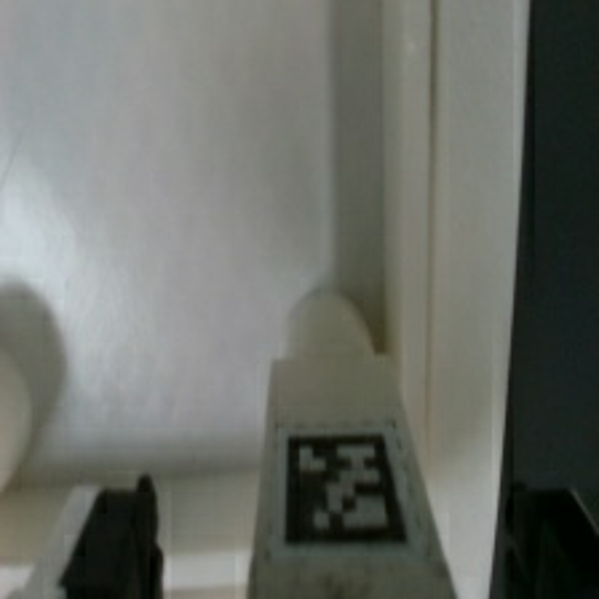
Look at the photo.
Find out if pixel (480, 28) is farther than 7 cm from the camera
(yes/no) Yes
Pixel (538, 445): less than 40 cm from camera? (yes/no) Yes
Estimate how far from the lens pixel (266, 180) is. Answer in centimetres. 12.9 cm
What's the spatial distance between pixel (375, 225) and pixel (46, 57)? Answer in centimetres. 9.9 cm
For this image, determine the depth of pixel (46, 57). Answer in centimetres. 11.9 cm
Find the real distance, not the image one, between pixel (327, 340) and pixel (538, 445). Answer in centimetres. 8.5 cm
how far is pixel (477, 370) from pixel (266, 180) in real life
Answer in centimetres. 6.8 cm
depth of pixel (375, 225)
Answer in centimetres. 13.2 cm
